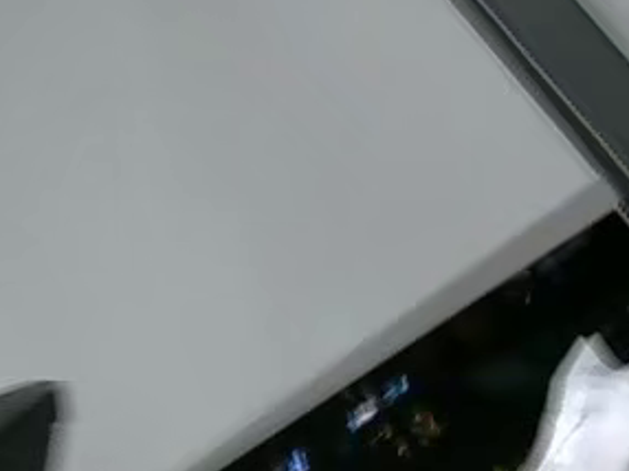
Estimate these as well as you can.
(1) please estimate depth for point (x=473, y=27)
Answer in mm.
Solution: It's about 753 mm away.
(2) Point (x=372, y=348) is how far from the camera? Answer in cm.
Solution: Roughly 86.5 cm.
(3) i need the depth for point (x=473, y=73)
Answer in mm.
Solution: 764 mm, roughly.
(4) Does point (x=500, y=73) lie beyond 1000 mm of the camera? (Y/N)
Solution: N
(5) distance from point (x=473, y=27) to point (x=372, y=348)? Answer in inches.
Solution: About 12.4 in, straight-line.
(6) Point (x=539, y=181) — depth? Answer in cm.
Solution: Somewhere near 75.8 cm.
